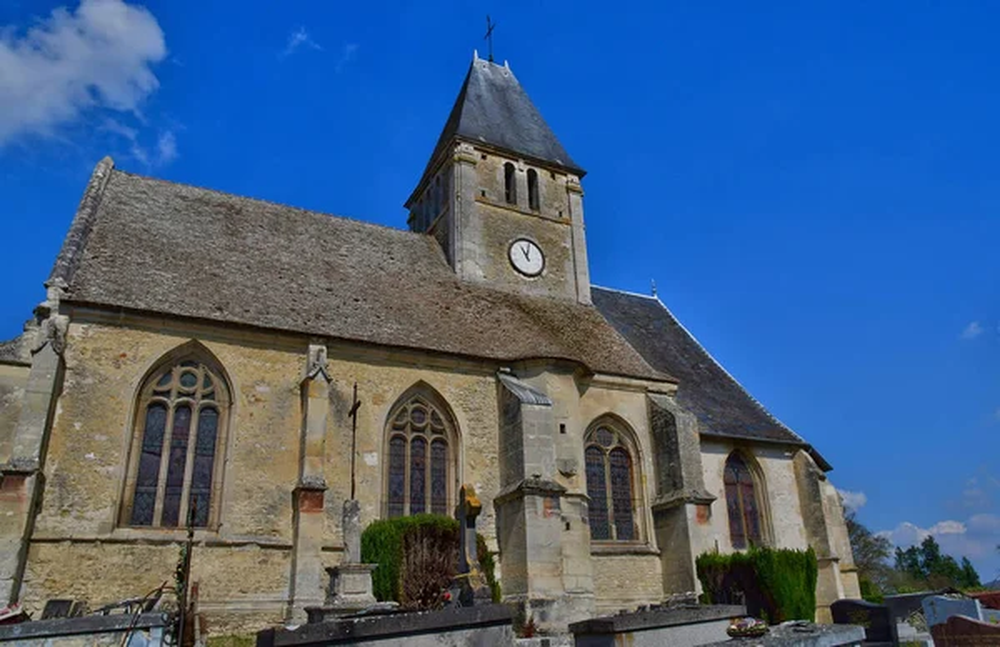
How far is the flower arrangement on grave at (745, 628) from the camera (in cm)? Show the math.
Opposite edges: (726, 628), (769, 627)
Real size ≈ 38.8 cm
Size in pixels = sqrt((769 - 726)^2 + (628 - 627)^2) = 43 px
Focal length ≈ 740 px
Depth = focal length * real size / size in pixels = 740 * 38.8 / 43 = 667.7 cm
